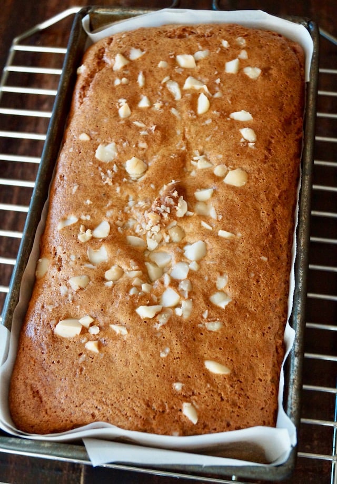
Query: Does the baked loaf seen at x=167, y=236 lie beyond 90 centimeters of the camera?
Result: no
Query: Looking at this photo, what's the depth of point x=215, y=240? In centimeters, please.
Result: I'd estimate 38.4 centimeters.
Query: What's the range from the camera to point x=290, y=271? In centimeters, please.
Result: The camera is 38.9 centimeters from point x=290, y=271.
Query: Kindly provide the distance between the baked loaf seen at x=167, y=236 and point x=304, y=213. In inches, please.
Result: Roughly 2.7 inches in a straight line.
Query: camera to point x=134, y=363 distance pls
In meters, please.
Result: 0.366 meters from the camera.
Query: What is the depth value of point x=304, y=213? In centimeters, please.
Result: 39.2 centimeters.
